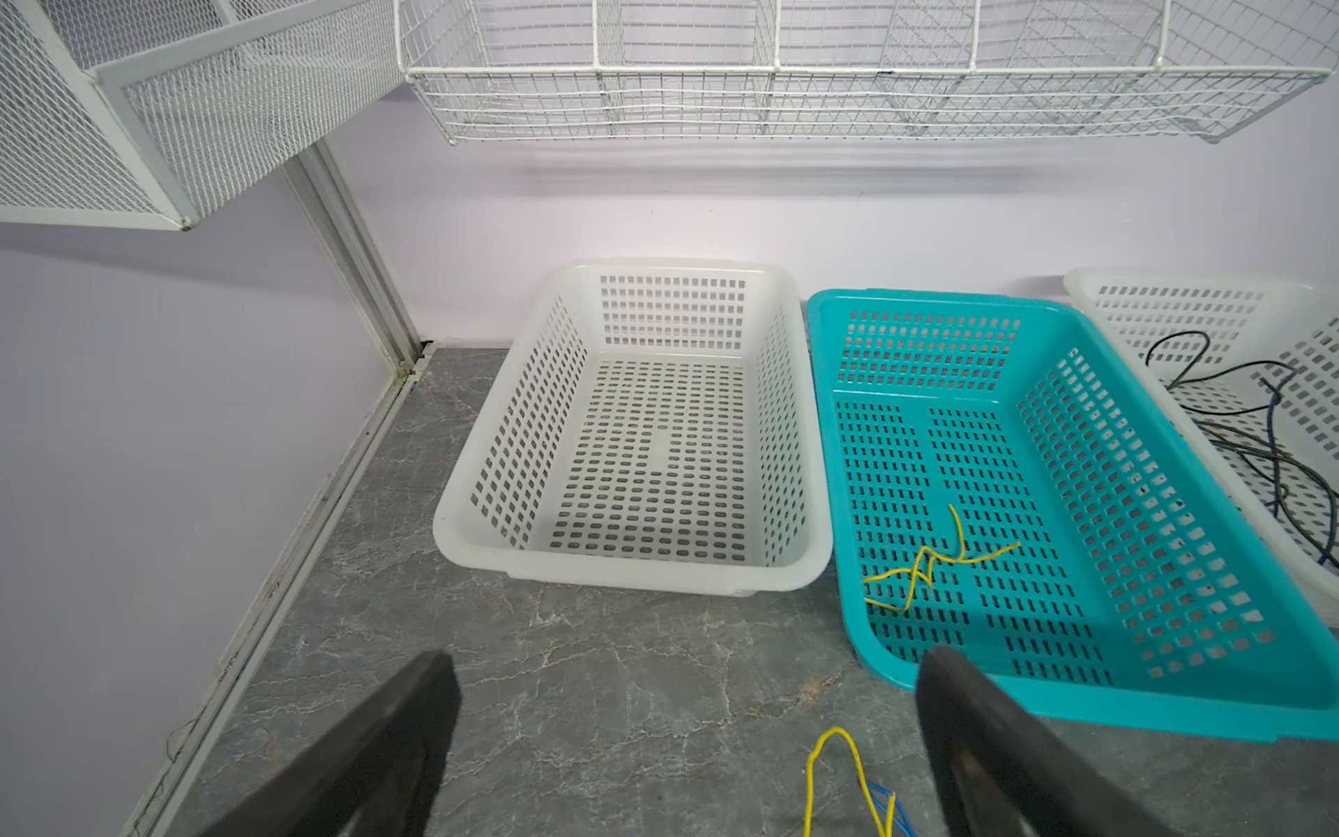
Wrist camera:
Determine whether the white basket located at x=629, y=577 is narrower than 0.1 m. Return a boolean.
False

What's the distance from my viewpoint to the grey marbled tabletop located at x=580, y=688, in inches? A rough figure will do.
About 14 in

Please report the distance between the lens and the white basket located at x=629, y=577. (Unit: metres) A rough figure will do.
About 0.29 m

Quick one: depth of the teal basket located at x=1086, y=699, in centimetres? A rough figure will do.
About 24 cm

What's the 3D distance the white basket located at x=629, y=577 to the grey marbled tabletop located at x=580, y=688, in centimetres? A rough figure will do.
About 12 cm

